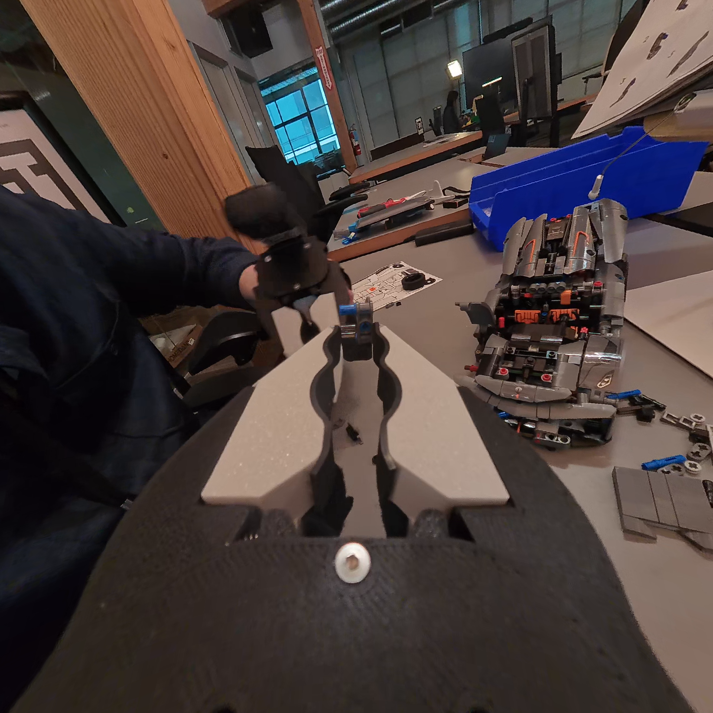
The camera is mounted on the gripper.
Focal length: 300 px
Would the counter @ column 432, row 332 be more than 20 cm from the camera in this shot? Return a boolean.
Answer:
true
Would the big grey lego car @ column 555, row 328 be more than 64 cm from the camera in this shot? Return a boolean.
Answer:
false
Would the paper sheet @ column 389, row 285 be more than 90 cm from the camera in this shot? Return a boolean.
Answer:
false
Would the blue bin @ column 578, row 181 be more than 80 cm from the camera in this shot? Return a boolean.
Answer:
false
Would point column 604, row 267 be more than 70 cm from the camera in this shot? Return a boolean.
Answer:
false
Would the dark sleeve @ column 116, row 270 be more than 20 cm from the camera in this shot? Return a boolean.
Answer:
true
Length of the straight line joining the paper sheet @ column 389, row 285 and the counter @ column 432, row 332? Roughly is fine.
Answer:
The distance is about 20 cm.
